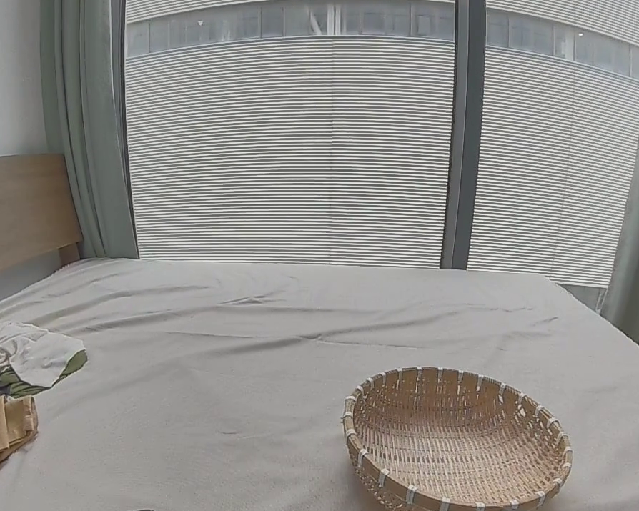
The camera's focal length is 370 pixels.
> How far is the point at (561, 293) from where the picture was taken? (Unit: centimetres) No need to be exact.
Approximately 115 cm
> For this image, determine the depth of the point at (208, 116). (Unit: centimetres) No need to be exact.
Approximately 151 cm
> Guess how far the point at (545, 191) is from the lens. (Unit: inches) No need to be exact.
Approximately 53 in
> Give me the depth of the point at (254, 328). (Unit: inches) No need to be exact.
Approximately 32 in
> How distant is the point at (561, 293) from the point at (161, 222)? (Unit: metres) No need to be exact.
Approximately 1.63 m
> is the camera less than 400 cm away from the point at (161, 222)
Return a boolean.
True
